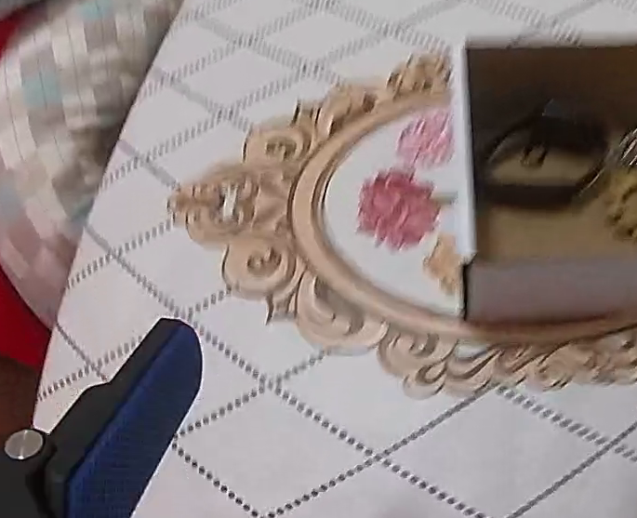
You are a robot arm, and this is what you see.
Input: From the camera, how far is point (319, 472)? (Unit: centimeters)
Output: Looks like 25.3 centimeters.
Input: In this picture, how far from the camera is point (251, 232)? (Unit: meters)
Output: It's 0.314 meters away.
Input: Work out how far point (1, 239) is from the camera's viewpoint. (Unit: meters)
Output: That's 0.375 meters.
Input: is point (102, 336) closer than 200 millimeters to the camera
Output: no
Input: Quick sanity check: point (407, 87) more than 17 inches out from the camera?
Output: no
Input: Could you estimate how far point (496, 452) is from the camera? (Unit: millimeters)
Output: 238 millimeters from the camera.
